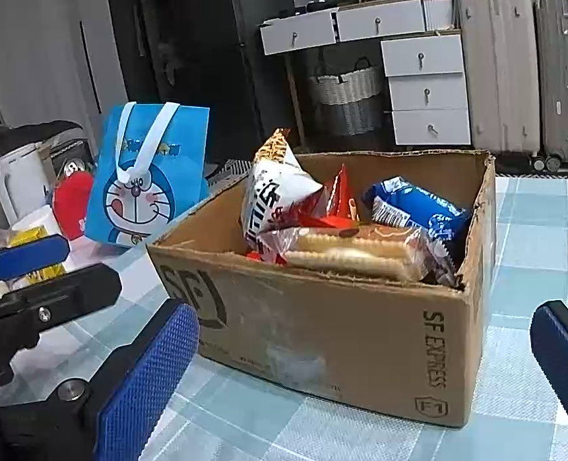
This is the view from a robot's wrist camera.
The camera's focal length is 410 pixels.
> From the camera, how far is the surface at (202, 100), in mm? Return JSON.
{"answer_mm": 2331}
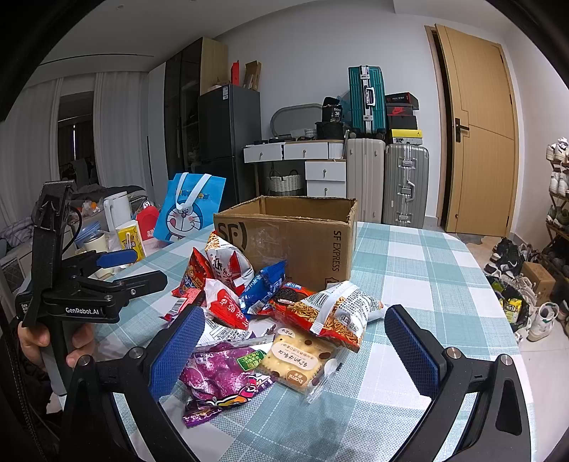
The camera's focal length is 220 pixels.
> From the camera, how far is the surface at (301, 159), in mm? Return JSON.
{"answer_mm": 1786}
